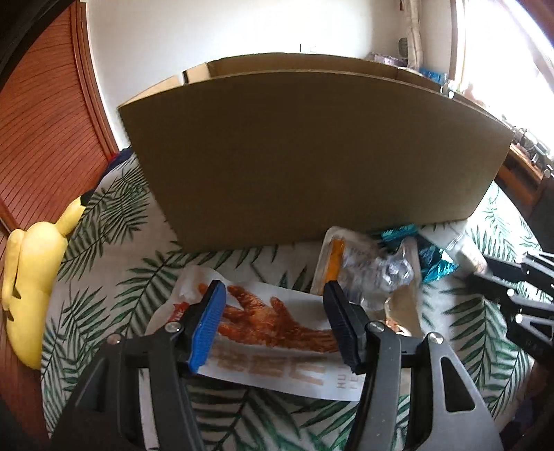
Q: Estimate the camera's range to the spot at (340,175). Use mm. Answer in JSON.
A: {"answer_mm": 114}
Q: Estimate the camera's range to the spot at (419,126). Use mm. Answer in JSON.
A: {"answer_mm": 87}
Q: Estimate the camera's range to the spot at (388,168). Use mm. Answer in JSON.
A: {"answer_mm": 112}
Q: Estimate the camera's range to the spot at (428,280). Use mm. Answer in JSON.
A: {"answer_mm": 118}
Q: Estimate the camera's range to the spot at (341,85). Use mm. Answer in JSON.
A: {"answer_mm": 73}
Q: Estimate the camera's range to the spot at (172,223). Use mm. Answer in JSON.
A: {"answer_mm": 131}
